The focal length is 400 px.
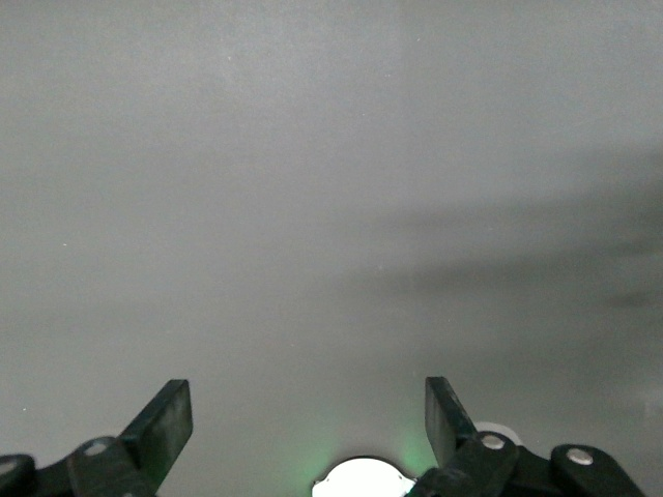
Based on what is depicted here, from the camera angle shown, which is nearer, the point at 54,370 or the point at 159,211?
the point at 159,211

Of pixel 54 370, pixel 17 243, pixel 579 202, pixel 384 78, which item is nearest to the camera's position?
pixel 384 78

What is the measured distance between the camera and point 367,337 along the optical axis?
602 mm

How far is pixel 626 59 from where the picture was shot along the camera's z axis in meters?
0.466

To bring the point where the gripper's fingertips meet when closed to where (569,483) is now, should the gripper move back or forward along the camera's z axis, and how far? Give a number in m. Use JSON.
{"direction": "back", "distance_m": 0.074}

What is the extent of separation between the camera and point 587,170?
50.9 centimetres

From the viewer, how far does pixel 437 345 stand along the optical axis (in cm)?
60.0

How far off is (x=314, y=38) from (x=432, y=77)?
0.488 ft

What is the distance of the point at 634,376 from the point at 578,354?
0.096m

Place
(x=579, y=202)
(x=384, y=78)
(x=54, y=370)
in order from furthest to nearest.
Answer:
(x=54, y=370), (x=579, y=202), (x=384, y=78)

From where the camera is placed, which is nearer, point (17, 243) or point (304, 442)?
point (17, 243)

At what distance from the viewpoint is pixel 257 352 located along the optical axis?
24.42 inches

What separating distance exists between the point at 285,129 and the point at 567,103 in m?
0.348

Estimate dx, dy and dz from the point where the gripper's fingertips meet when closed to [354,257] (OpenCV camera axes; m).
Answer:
(0.038, -0.056, 0.398)

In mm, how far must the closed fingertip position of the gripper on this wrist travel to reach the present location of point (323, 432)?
552

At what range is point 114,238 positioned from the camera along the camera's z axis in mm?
571

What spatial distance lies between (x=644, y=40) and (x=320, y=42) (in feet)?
1.227

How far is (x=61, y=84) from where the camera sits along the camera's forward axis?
1.662ft

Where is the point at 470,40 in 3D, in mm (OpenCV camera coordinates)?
(160, -249, 468)

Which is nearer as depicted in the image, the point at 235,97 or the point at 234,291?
the point at 235,97

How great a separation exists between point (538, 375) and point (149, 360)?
1.988 ft

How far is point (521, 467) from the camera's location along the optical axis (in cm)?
10.1

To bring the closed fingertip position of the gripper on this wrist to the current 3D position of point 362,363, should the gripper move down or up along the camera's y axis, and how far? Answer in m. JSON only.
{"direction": "down", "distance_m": 0.109}

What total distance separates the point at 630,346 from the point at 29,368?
0.939m

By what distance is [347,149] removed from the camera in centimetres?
51.5

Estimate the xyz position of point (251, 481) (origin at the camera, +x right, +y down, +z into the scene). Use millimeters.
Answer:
(-148, 407, 708)

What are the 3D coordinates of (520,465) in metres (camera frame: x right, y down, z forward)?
(0.047, 0.054, 0.101)
